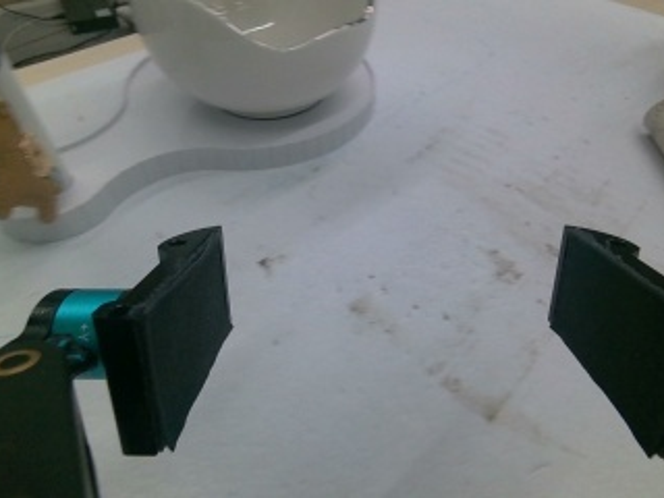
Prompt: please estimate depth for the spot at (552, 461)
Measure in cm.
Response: 15.7 cm.

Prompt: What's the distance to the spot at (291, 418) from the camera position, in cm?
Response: 16.8 cm.

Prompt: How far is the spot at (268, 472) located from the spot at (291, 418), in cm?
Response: 2.0 cm.

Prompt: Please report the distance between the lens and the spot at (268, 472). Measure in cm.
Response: 15.6 cm.

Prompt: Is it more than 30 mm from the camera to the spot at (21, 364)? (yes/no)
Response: Yes.

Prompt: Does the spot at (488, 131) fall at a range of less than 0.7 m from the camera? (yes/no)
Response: Yes.

